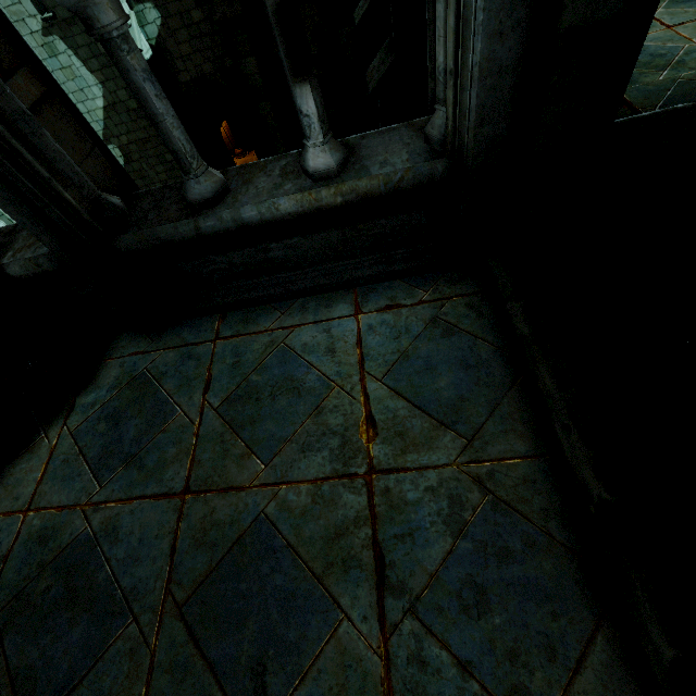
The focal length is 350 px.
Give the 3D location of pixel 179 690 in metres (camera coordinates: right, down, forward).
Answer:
(-0.92, 1.88, 1.91)

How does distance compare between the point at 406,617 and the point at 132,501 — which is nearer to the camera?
the point at 406,617

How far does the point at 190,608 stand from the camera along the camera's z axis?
212 cm

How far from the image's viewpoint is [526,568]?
1.87m

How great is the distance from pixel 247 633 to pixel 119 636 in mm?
839

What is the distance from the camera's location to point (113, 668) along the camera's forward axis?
2.04 meters

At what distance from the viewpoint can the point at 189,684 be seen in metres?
1.92

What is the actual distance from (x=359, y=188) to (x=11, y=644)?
3785 millimetres

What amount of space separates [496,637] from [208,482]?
199 centimetres

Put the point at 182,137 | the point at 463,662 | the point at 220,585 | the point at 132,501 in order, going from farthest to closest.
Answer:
the point at 132,501 → the point at 182,137 → the point at 220,585 → the point at 463,662

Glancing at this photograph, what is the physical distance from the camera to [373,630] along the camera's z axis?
1873mm

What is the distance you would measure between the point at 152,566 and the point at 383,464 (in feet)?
5.45

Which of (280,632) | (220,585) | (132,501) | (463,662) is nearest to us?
(463,662)

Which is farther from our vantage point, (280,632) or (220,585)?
(220,585)

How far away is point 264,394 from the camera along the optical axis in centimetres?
284

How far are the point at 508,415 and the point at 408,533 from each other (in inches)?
39.3

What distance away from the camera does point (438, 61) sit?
2152 millimetres

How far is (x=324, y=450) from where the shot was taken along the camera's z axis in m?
2.47

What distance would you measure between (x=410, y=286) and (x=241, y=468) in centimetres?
204

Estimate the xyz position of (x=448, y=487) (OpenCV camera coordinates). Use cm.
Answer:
(63, 87, 217)

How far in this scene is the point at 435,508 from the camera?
212 centimetres

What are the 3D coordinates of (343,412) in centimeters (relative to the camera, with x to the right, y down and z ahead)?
(-4, 48, 260)

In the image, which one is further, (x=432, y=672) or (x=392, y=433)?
(x=392, y=433)
